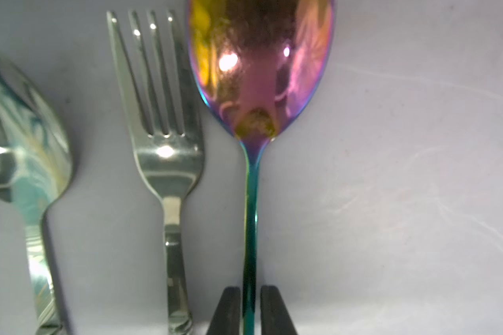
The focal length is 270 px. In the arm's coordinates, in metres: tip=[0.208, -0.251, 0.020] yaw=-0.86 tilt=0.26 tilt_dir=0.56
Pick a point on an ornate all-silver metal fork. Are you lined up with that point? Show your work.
Ornate all-silver metal fork: at (167, 135)
Going straight down, the gripper lands at: (249, 292)
Gap right in the image ≈ -0.027 m
Gap up in the image ≈ 0.054 m
Image right, in the arm's axes = (cos(yaw), sin(yaw)) = (cos(-0.86), sin(-0.86)) = (0.652, -0.758)
Image up, in the arm's axes = (-sin(yaw), cos(yaw)) = (0.758, 0.652)
Move = gap right × image right + gap up × image up = -0.027 × (0.652, -0.758) + 0.054 × (0.758, 0.652) = (0.023, 0.056) m
Target = tip + move = (0.208, -0.251) + (0.023, 0.056) = (0.231, -0.195) m
Length of the move = √(0.023² + 0.056²) = 0.061 m
Lined up (within 0.02 m)? 0.061 ≥ 0.02, so no
